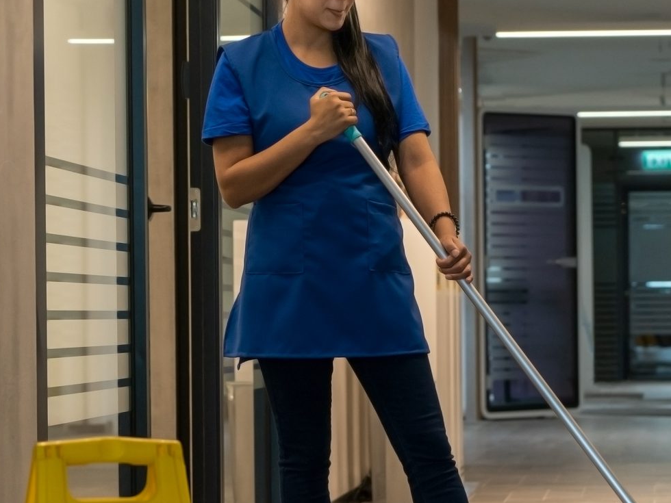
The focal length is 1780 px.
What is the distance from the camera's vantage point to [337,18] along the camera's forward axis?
3.34 m

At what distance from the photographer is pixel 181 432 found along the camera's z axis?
4673mm

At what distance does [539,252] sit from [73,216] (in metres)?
9.71

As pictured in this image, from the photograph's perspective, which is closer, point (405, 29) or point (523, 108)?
point (405, 29)

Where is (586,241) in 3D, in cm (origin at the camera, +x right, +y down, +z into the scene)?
(270, -12, 1907)

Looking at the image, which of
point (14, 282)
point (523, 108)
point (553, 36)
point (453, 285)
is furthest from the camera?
point (523, 108)

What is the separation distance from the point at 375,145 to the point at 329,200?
0.56ft

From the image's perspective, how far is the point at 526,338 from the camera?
43.3 feet

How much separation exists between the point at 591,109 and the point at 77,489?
14299mm

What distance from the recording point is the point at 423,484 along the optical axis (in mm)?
3371

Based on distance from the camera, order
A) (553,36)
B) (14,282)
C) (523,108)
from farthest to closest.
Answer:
(523,108)
(553,36)
(14,282)

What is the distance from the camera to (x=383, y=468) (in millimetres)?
6345

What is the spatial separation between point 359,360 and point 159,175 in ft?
5.19

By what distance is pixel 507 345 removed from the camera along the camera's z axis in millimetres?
3363

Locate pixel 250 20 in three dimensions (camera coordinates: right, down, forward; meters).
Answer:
(-0.25, -0.69, 5.42)

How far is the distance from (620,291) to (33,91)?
16.7 metres

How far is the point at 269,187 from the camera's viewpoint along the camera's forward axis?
3.27 meters

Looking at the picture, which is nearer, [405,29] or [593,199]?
[405,29]

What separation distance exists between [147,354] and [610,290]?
1579 cm

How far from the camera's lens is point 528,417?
12.7 m

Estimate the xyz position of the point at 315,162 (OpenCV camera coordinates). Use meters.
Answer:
(-0.03, -0.16, 3.30)

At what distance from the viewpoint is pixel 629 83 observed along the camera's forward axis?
15413 millimetres

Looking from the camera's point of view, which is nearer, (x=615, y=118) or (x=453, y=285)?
(x=453, y=285)
